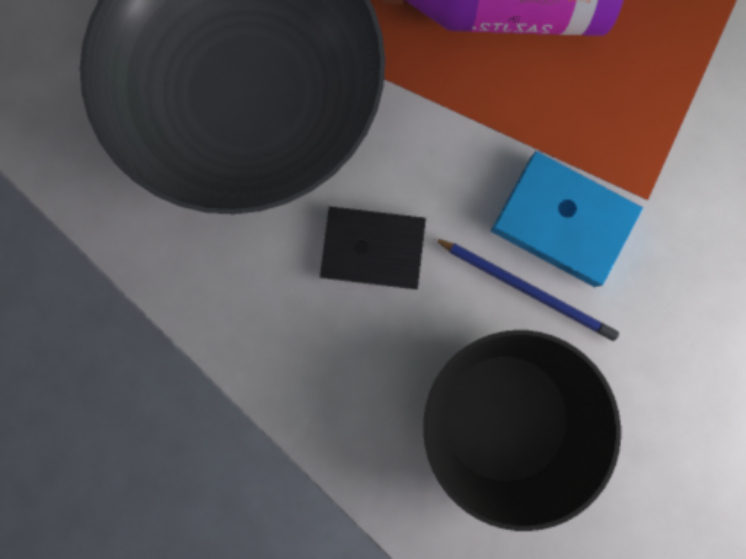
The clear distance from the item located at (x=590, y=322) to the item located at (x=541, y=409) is 31 millimeters.
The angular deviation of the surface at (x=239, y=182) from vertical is 55°.
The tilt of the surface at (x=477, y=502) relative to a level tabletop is 76°.
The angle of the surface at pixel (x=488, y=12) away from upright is 22°.
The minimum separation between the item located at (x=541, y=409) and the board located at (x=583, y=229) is 52 millimeters.
